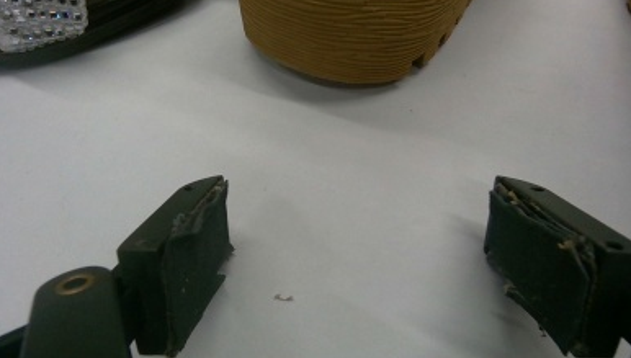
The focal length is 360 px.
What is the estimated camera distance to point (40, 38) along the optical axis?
141 millimetres

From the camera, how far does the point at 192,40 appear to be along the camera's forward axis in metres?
0.162

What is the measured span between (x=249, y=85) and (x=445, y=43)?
88 millimetres

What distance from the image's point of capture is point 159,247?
0.061m

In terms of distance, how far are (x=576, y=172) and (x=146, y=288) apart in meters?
0.131

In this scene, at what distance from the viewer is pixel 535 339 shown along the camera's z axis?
0.088 meters

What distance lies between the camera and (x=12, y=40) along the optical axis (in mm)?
139

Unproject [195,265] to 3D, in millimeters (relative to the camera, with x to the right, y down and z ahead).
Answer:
(-24, 17, 72)

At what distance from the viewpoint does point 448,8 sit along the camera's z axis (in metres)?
0.128

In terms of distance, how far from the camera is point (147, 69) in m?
0.152

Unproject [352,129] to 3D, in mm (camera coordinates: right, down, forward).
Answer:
(13, -18, 130)

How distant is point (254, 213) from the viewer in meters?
0.112

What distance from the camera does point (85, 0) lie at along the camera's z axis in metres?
0.154

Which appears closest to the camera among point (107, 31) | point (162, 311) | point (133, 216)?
point (162, 311)

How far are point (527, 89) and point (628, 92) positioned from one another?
40 millimetres

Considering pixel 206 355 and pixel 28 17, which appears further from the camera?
pixel 28 17

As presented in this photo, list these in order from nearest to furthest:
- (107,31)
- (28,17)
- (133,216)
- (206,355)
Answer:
(206,355) < (133,216) < (28,17) < (107,31)

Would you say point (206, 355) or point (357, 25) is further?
point (357, 25)

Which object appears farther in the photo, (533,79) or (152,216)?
(533,79)

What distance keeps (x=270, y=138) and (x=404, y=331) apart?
77mm

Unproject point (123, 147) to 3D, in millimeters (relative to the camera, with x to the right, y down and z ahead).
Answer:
(-68, -11, 128)

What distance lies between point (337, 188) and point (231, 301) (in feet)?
0.153

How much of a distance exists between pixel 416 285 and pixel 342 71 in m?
0.078
